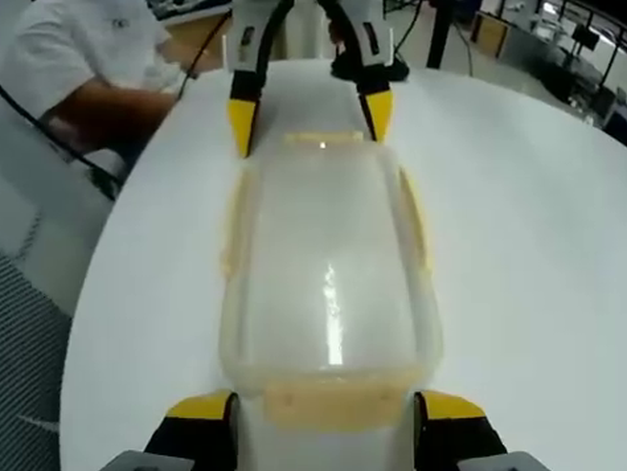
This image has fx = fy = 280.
(1) In terms of distance from the camera, by what margin does the surface at <492, 78> exceed the surface at <528, 156>?
Solution: 216 centimeters
